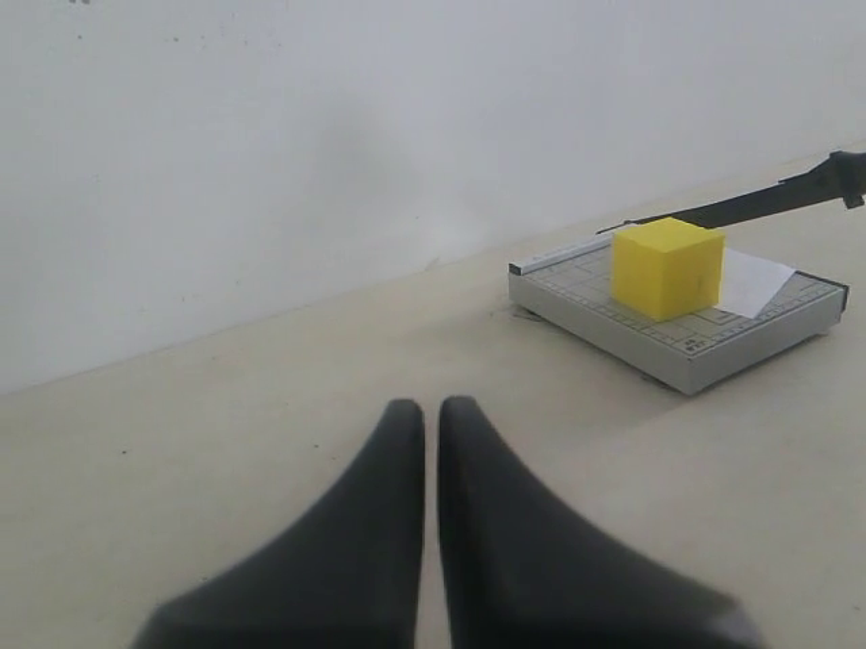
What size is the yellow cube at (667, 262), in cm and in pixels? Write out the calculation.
Real size ≈ 8.8 cm
Opposite edges: (665, 320), (669, 218)
Apparent size = √((669 - 665)² + (320 - 218)²) = 102 px
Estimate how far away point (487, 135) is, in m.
0.750
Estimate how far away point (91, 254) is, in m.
0.603
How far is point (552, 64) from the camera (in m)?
0.755
